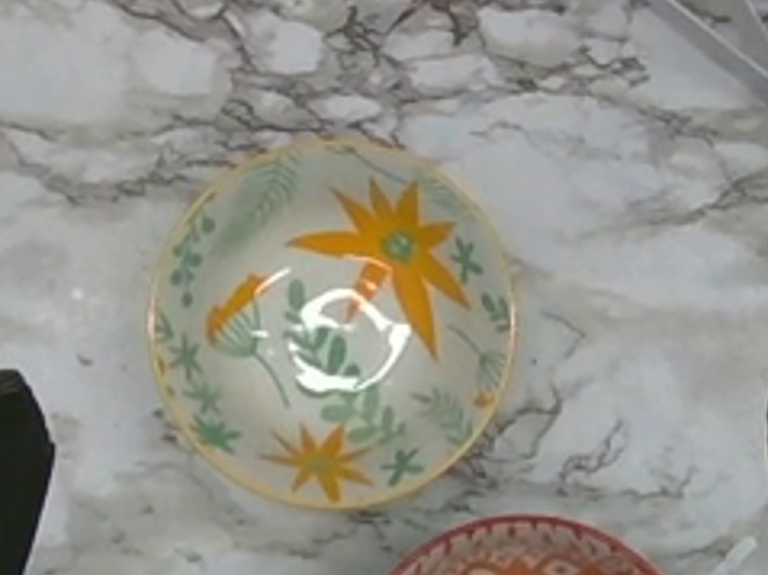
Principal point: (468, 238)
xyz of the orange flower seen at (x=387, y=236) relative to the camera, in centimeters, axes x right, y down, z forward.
-2.9, -0.1, 45.7

